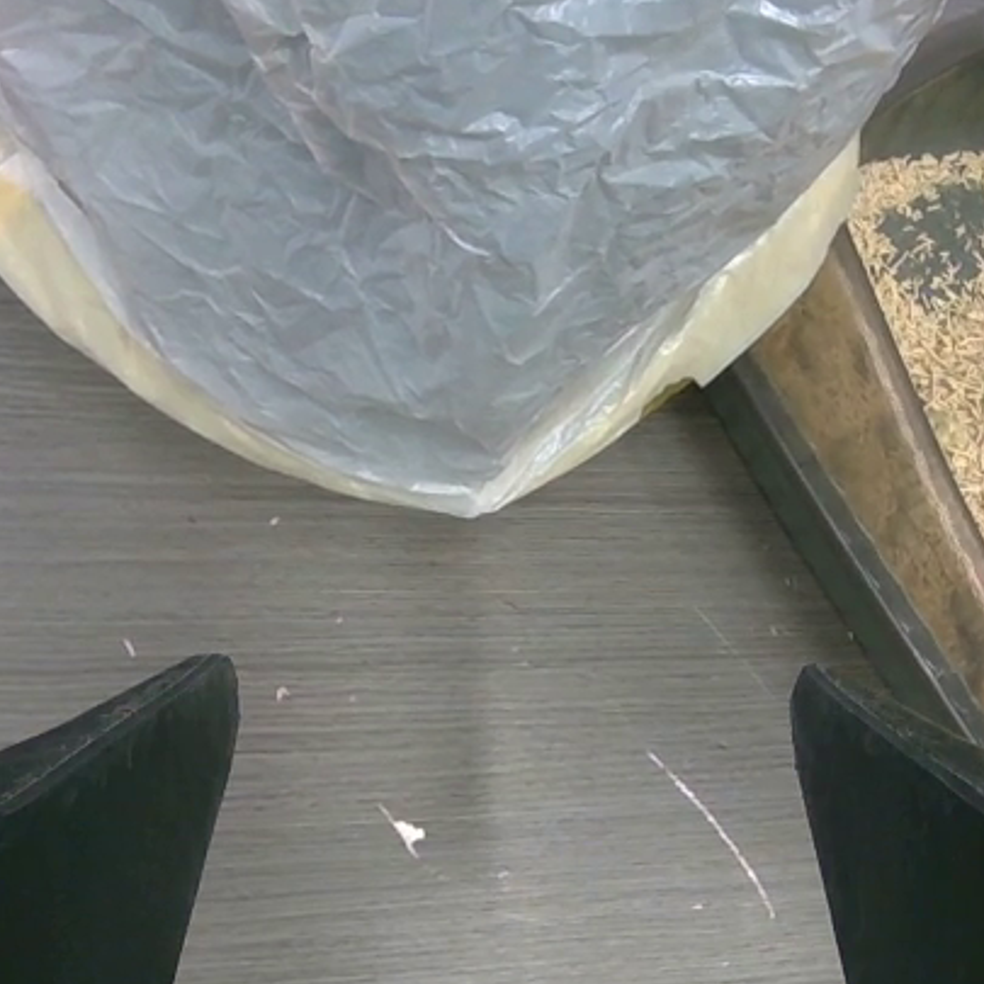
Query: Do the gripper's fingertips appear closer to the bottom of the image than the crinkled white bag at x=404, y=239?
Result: yes
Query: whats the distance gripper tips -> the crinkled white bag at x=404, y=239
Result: about 89 mm
